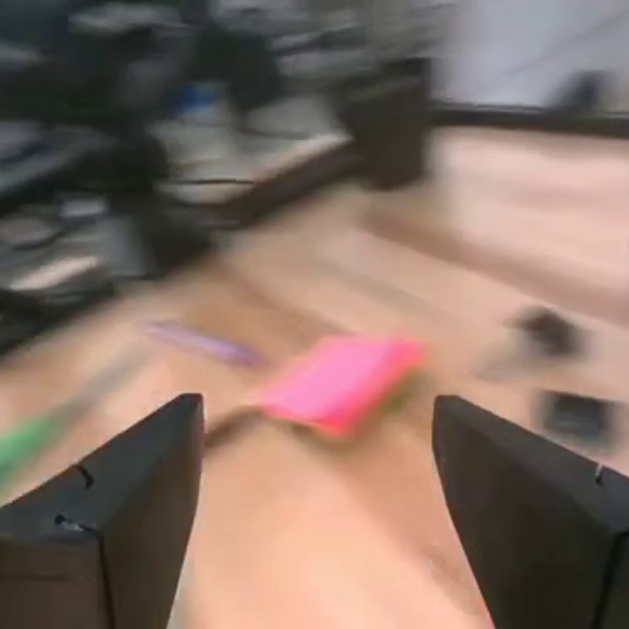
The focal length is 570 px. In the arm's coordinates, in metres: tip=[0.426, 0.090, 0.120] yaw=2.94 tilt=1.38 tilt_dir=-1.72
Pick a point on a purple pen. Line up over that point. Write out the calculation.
Purple pen: at (226, 350)
Going straight down, the gripper lands: below the picture
Offset right in the picture ≈ -0.084 m
Offset up in the picture ≈ 0.254 m
Picture right, in the arm's axes = (cos(yaw), sin(yaw)) = (cos(2.94), sin(2.94)) = (-0.980, 0.200)
Picture up, in the arm's axes = (-sin(yaw), cos(yaw)) = (-0.200, -0.980)
Move = offset right · picture right + offset up · picture up = -0.084 · (-0.980, 0.200) + 0.254 · (-0.200, -0.980) = (0.032, -0.266) m
Target = tip + move = (0.426, 0.090) + (0.032, -0.266) = (0.458, -0.176) m
Length of the move = √(0.032² + (-0.266)²) = 0.268 m
Already lined up (within 0.02 m)? 0.268 ≥ 0.02, so no
